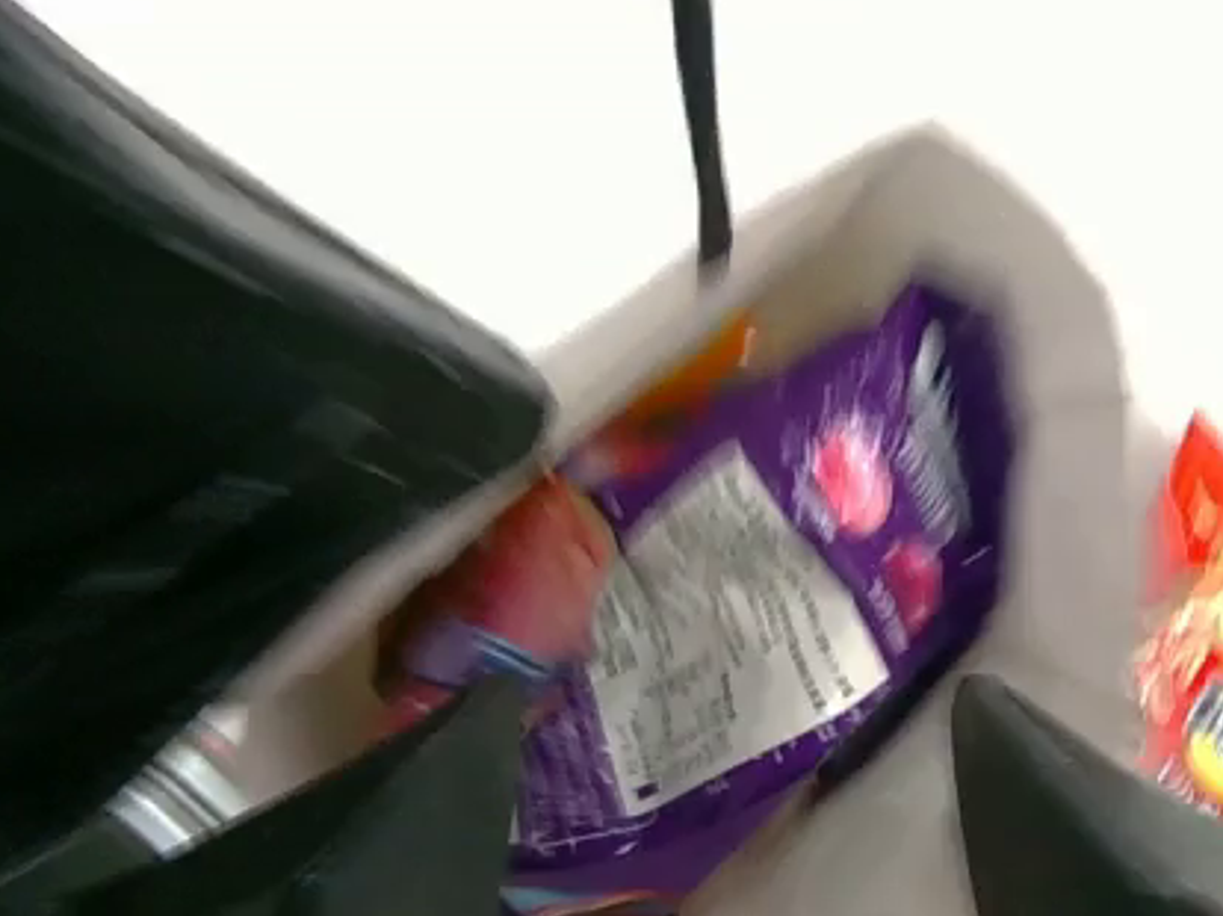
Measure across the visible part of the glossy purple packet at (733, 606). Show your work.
True size ≈ 6.9 cm
Endpoints: (613, 479), (857, 736)
Apparent size = sqrt((857 - 613)^2 + (736 - 479)^2) = 354 px
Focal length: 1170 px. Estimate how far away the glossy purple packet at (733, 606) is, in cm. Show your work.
Depth = focal length * true size / apparent size = 1170 * 6.9 / 354 = 22.8 cm
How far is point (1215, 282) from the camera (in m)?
0.377
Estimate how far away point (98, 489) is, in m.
0.098
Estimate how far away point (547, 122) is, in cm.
35.4
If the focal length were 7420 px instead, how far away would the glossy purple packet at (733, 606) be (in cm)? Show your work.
Depth = focal length * true size / apparent size = 7420 * 6.9 / 354 = 144.6 cm
